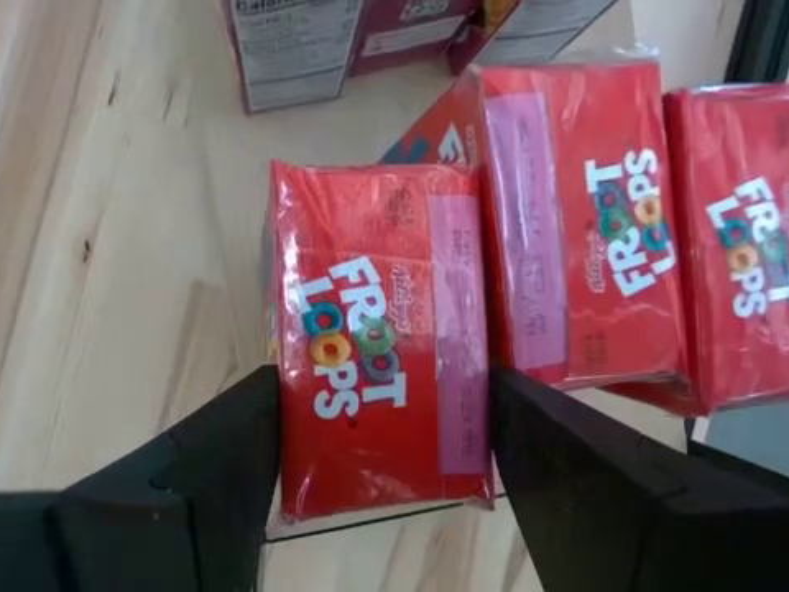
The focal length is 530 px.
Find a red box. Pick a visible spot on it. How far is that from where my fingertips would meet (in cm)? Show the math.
Where the fingertips would meet: pixel (385, 389), depth ≈ 10.9 cm
Red box: pixel (377, 303), depth ≈ 9.8 cm
Ahead = object depth - fingertip depth = 9.8 - 10.9 = -1.1 cm
Right of the fingertips ≈ -0.3 cm
Down from the fingertips ≈ -1.8 cm
Distance = sqrt(ahead^2 + right^2 + down^2) = sqrt((-1.1)^2 + (-0.3)^2 + (-1.8)^2) = 2.1 cm
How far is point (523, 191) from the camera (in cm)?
9.7
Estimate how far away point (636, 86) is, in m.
0.098
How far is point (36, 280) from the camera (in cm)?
24.2
